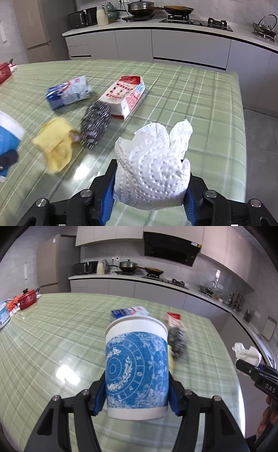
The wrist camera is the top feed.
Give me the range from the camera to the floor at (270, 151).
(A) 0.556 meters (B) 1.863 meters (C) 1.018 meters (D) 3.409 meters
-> (C) 1.018 meters
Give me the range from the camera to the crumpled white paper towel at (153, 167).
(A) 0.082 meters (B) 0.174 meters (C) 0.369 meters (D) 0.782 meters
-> (A) 0.082 meters
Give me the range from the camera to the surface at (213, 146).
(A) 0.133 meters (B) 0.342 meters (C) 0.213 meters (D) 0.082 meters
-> (C) 0.213 meters
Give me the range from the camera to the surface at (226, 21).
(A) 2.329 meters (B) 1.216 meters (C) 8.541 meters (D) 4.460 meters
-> (B) 1.216 meters
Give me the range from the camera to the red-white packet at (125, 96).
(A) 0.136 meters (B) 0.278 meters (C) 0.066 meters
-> (B) 0.278 meters
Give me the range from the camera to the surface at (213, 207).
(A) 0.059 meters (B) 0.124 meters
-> (A) 0.059 meters
